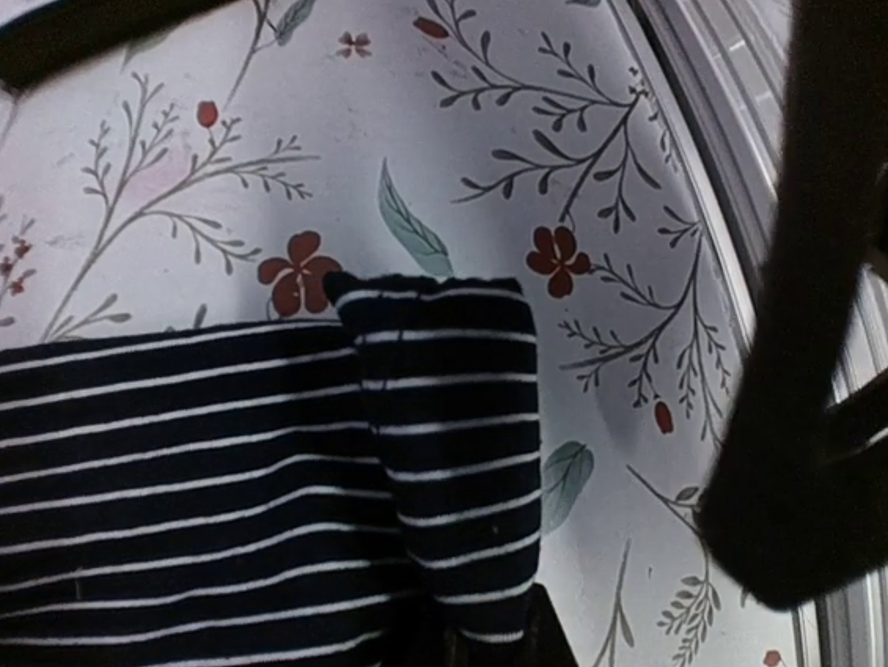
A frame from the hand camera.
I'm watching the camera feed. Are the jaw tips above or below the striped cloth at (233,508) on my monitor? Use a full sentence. In the picture, the jaw tips are below the striped cloth at (233,508).
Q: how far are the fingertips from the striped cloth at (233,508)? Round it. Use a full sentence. The distance from the fingertips to the striped cloth at (233,508) is 5 centimetres.
